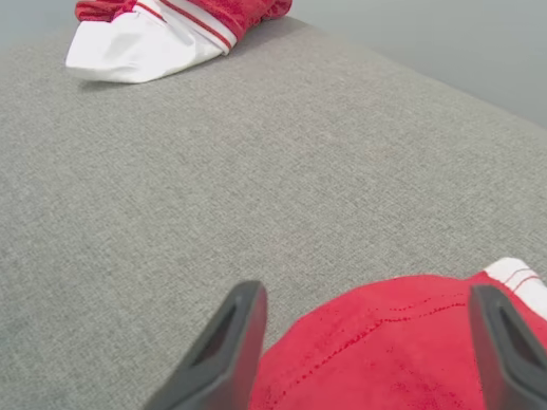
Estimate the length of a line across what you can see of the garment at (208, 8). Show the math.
Physical size: about 20.5 cm
Opposite edges: (76, 15), (289, 5)
Apparent size = sqrt((289 - 76)^2 + (15 - 5)^2) = 213 px
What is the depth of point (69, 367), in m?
0.212
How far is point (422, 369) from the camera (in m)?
0.152
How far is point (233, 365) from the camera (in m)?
0.084
